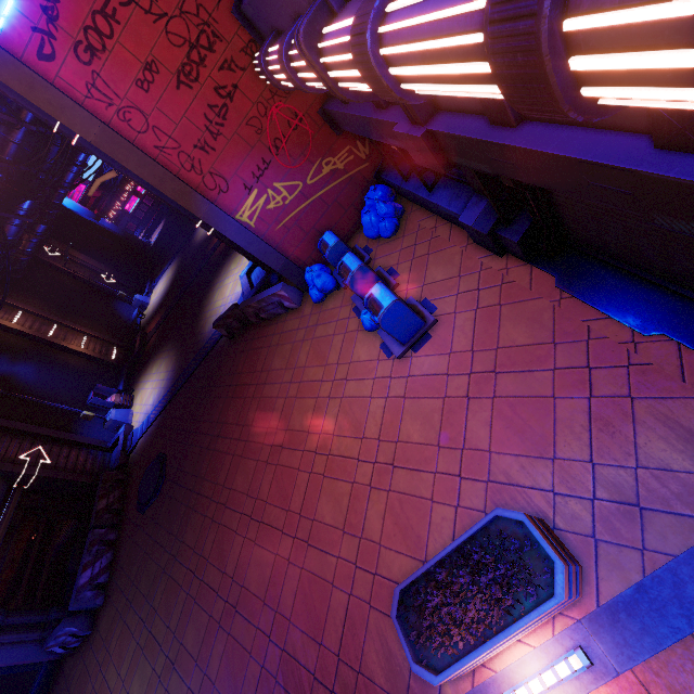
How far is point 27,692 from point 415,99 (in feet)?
64.9

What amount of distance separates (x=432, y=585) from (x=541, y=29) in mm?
5292

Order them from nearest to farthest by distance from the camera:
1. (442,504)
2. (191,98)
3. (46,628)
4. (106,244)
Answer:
(442,504), (191,98), (46,628), (106,244)

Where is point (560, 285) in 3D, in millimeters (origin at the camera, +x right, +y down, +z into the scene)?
(3512, -1010, 5719)

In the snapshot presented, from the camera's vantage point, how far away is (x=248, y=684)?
660cm

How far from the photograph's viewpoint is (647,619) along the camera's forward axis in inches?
142

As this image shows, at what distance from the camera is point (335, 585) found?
20.5 feet

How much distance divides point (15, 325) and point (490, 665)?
25.2 meters

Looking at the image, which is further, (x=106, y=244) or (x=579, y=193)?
(x=106, y=244)

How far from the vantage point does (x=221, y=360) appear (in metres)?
13.7

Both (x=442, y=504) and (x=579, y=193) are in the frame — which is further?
(x=442, y=504)

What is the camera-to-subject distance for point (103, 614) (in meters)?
11.6

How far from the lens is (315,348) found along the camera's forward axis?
31.9 ft

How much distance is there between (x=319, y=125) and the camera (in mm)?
8820

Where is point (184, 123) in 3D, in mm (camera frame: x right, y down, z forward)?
(-3670, -5069, 7855)

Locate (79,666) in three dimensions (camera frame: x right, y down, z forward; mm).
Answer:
(-8642, 10325, 11219)

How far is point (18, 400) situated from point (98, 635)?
1146cm

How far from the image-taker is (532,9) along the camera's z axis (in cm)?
148

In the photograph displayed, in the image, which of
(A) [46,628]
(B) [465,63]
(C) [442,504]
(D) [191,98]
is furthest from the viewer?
(A) [46,628]

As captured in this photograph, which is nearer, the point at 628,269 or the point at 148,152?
the point at 628,269

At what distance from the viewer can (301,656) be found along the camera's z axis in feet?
20.0

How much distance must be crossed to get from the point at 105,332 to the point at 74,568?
1532cm

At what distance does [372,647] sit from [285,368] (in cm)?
677
